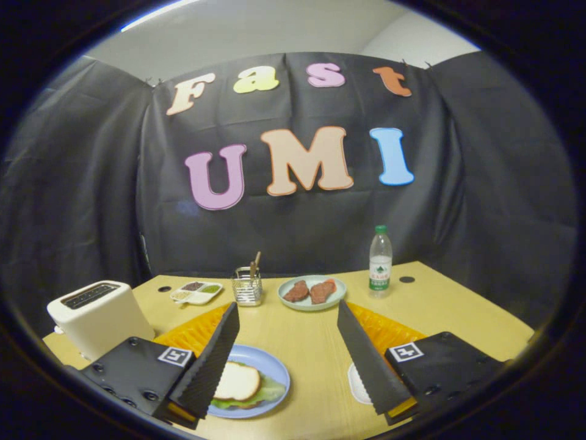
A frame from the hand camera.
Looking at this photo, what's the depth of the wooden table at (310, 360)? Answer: Roughly 271 mm
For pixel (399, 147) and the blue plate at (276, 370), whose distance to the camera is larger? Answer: Pixel (399, 147)
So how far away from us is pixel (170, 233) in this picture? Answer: Roughly 857 mm
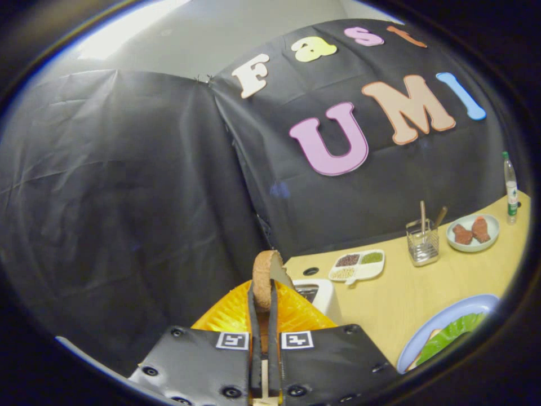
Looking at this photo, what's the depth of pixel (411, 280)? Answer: Roughly 290 mm
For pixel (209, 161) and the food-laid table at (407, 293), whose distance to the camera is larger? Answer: Pixel (209, 161)
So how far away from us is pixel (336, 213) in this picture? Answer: Roughly 769 mm
